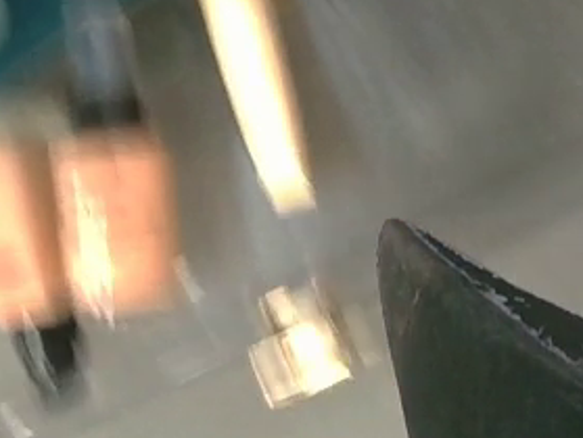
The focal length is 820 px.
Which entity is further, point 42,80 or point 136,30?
point 136,30

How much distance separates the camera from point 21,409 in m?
0.421

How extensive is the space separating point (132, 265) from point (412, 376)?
0.435 feet

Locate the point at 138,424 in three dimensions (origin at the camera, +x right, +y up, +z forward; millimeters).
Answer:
(-73, -97, 393)

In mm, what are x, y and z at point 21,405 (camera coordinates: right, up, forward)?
(-140, -97, 421)

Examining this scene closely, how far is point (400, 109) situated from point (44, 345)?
0.162 meters

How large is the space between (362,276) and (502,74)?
97mm

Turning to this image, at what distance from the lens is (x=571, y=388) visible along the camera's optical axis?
86 mm

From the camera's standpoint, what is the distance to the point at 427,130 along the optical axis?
32.5 centimetres

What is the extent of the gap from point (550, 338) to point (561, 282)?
225 millimetres

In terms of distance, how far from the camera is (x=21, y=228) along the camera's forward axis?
0.862ft

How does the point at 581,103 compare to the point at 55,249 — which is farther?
the point at 581,103

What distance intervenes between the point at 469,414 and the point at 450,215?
0.716ft

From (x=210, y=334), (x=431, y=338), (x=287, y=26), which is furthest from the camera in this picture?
(x=210, y=334)

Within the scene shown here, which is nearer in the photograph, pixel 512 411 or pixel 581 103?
pixel 512 411

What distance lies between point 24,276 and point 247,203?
119 mm

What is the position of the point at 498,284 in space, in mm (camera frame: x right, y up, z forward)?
(28, -9, 119)

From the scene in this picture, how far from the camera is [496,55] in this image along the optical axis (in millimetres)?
312

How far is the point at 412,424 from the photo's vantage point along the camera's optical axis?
0.138 meters

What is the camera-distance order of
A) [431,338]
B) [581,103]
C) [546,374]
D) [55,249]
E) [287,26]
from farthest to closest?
[287,26], [581,103], [55,249], [431,338], [546,374]

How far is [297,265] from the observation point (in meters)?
0.353

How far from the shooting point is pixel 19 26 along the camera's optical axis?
297mm

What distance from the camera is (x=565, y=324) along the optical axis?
105mm
